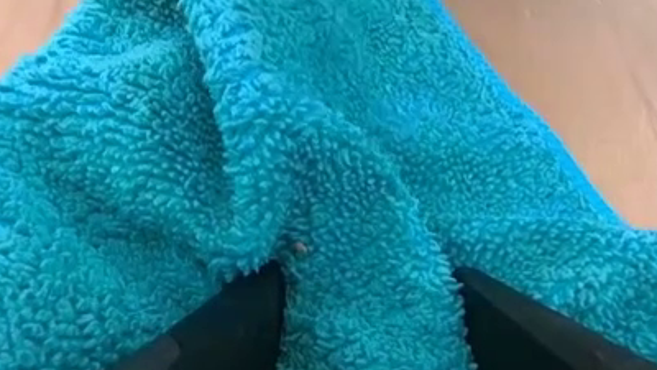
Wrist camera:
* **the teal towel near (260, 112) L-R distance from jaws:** 0.8 in left
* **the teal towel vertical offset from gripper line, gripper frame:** 1.5 in up
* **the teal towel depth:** 3.7 in
